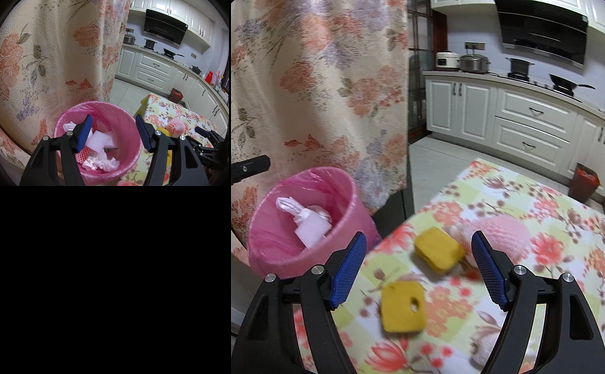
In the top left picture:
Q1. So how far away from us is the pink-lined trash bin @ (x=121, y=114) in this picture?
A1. 286 mm

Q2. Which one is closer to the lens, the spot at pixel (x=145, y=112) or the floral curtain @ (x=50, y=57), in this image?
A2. the floral curtain @ (x=50, y=57)

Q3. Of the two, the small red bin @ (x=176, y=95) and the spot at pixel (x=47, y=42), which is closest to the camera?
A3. the spot at pixel (x=47, y=42)

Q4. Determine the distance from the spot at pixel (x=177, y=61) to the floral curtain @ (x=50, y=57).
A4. 2097 mm

